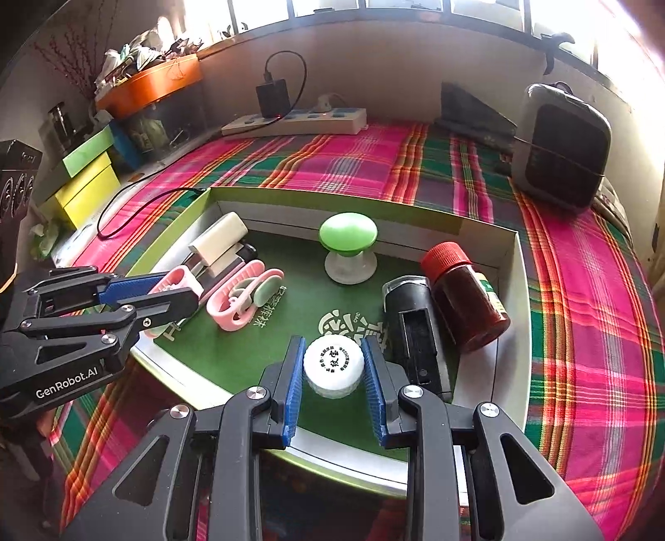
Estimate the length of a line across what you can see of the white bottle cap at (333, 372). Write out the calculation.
True size ≈ 2.9 cm
Edges: (333, 334), (333, 398)
Size in pixels = 398 − 334 = 64 px
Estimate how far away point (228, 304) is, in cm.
14.9
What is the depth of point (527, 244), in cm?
17.0
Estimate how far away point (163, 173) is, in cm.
35.7
